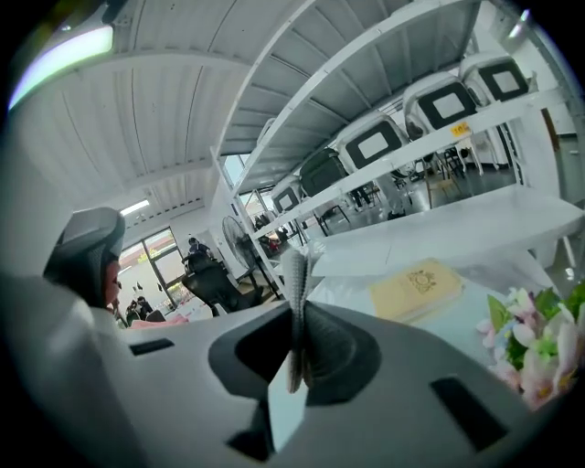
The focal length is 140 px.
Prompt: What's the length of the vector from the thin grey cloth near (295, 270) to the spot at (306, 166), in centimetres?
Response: around 83.3 cm

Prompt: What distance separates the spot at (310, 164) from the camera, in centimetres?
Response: around 78.2 cm

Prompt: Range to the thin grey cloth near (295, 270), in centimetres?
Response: around 9.9 cm

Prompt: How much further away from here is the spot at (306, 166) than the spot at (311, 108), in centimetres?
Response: around 26.7 cm

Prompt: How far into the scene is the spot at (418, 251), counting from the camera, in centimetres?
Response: around 46.2 cm

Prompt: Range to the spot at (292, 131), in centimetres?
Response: around 68.0 cm

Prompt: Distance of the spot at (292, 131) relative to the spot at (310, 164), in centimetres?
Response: around 21.9 cm

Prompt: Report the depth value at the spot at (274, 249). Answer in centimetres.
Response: around 473.3 cm

